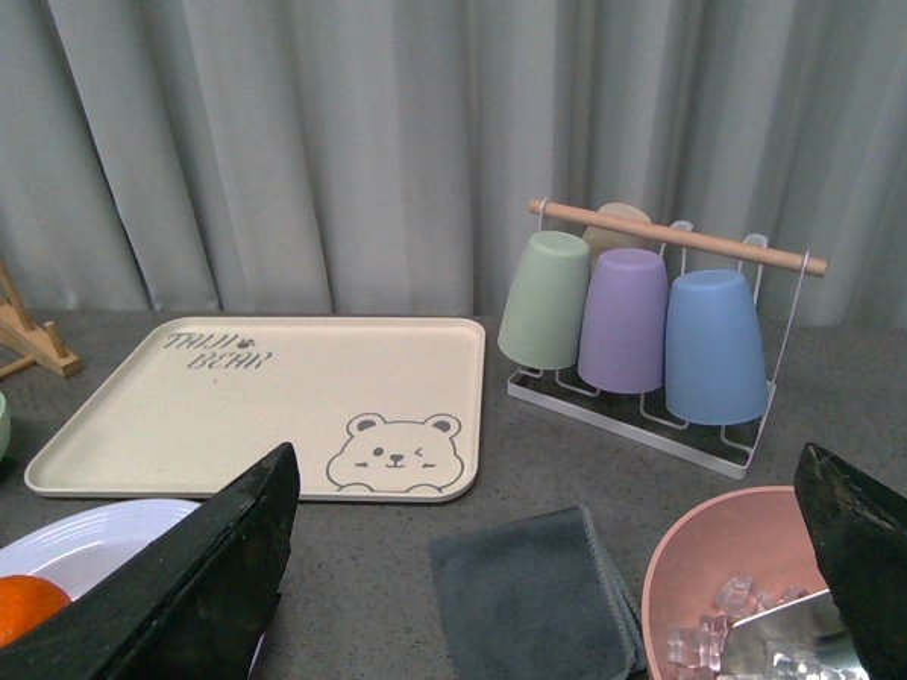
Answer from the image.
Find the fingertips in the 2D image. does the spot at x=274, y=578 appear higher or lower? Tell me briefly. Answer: The spot at x=274, y=578 is lower in the 2D image.
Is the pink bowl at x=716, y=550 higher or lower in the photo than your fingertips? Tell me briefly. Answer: The pink bowl at x=716, y=550 is lower in the photo.
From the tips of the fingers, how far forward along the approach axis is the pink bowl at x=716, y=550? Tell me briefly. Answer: 0.165 meters.
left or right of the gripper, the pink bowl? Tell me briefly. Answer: For the pink bowl, it's right.
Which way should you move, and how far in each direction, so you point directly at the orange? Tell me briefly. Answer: Slide 0.267 meters to the left and 0.238 meters down.
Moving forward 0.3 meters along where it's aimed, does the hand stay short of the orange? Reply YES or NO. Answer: NO
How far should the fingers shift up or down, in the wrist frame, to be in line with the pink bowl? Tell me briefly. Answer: Move 0.224 meters down.
